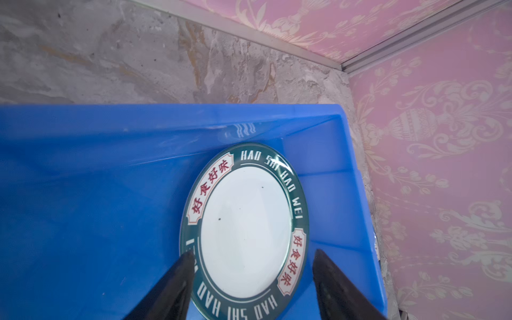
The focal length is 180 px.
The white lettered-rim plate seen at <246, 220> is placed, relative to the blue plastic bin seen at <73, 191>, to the right in this shot.
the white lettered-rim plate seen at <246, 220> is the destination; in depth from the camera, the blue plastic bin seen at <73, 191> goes farther
